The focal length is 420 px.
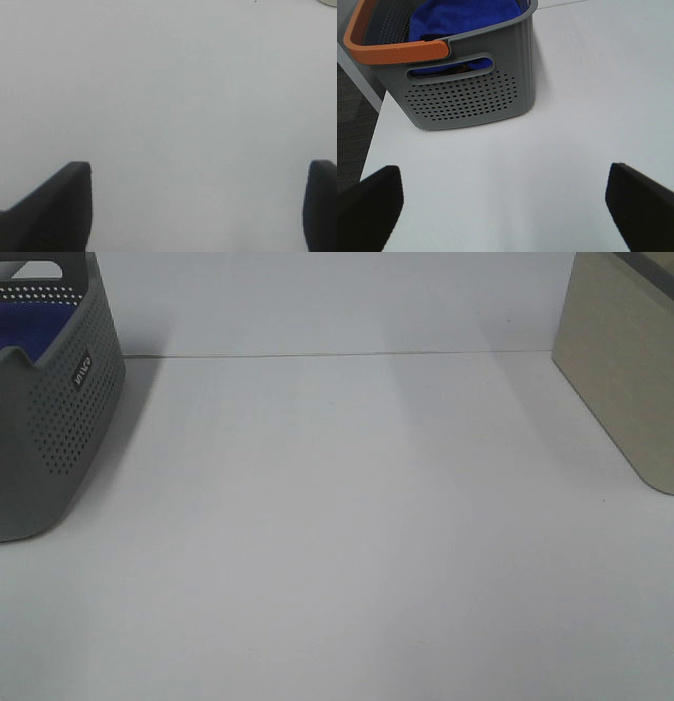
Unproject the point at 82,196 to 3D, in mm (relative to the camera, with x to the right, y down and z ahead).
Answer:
(-22, 18, 113)

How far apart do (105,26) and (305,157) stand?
0.793ft

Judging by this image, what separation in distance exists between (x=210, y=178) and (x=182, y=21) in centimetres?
17.8

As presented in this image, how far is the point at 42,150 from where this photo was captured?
37.6 centimetres

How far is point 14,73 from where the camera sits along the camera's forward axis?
1.371 ft

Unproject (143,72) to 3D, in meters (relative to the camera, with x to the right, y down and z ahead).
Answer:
(-0.024, -0.052, 0.412)

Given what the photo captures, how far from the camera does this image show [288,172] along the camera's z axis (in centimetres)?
35.5

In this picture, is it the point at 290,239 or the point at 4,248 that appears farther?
the point at 290,239

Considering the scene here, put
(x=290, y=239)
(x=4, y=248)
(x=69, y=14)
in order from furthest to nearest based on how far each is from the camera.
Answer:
1. (x=69, y=14)
2. (x=290, y=239)
3. (x=4, y=248)

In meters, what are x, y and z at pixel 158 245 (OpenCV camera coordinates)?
(-0.007, 0.090, 0.334)

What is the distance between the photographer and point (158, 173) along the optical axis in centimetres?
36.1

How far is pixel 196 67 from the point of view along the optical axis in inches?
16.26

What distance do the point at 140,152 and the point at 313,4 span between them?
0.824 feet

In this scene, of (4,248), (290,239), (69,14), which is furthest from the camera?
(69,14)

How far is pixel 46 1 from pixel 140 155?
21.6 centimetres

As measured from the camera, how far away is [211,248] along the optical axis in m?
0.331

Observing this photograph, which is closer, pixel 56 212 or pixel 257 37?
pixel 56 212

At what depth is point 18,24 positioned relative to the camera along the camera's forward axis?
0.449 m

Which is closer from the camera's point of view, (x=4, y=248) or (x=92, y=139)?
(x=4, y=248)

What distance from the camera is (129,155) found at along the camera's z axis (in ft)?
1.215

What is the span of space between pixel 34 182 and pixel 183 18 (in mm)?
218

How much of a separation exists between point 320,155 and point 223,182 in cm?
8.8

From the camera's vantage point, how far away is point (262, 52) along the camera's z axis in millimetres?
418
